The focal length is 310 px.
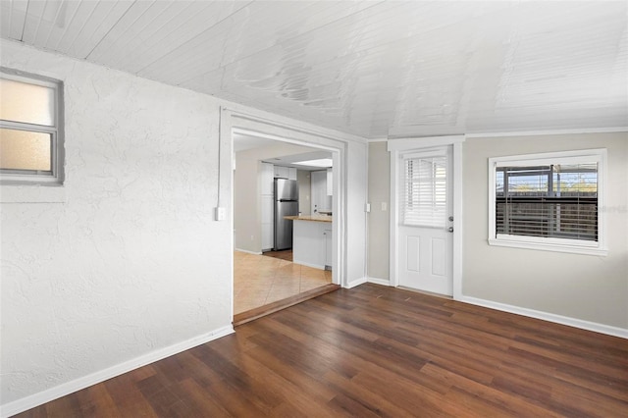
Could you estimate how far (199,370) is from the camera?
2.41 m

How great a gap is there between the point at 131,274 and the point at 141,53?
1604 mm

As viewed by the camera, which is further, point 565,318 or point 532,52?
point 565,318

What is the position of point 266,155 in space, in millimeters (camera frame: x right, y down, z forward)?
(-1054, -1184, 6836)

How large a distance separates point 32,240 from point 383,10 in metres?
2.47

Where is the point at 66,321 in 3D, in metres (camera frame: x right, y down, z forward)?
(-1.69, 0.77, 2.11)

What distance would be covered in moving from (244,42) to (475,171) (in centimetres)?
335

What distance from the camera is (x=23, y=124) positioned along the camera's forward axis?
2012mm

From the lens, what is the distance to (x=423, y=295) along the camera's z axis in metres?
4.29

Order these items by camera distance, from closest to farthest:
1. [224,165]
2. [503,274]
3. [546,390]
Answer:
[546,390], [224,165], [503,274]

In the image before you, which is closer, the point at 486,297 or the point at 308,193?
the point at 486,297

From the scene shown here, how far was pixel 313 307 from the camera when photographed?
380cm

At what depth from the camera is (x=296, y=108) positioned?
321 cm

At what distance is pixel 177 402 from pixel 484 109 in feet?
11.5

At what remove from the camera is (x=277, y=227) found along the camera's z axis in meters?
7.76

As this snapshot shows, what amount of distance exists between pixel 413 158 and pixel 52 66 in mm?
4068

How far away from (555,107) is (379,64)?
1877 millimetres

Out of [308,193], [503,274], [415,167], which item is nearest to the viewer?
[503,274]

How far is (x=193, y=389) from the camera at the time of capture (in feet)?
7.16

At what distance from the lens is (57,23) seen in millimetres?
1672

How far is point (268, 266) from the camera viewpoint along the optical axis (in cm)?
590

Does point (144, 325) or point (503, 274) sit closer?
point (144, 325)

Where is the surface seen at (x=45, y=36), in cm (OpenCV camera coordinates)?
(-159, -102, 183)
